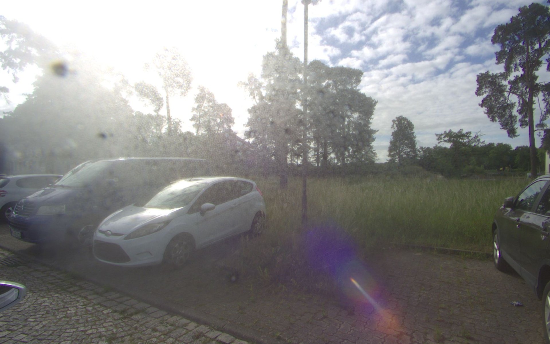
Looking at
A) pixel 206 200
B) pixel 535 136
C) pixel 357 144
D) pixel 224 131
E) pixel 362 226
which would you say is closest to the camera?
pixel 362 226

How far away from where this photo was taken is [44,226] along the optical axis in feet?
17.2

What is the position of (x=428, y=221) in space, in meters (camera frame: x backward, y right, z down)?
(-6.54, 3.55, 0.99)

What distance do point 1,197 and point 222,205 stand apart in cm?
798

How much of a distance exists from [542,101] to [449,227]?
135 ft

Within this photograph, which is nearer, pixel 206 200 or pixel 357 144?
pixel 206 200

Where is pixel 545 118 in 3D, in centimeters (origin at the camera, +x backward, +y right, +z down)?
(-3390, 3253, -685)

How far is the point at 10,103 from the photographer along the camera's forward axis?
35.8 metres

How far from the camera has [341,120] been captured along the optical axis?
183ft

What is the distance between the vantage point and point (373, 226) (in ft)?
21.9

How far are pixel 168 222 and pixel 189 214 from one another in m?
0.42

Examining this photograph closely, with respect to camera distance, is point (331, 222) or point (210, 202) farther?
point (210, 202)

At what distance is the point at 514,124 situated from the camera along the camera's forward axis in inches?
1444

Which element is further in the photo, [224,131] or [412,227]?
[224,131]

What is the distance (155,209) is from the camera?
195 inches

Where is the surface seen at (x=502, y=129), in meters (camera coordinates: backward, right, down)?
(-37.46, 30.25, -6.12)

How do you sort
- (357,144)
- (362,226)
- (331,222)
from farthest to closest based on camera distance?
(357,144) → (362,226) → (331,222)

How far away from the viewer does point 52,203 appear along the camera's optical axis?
5372mm

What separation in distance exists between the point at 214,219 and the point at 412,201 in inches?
217

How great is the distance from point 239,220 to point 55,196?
3608 millimetres

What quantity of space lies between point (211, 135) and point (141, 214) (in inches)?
2623

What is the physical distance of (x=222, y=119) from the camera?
211 feet

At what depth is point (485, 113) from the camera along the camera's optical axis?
38.7 meters
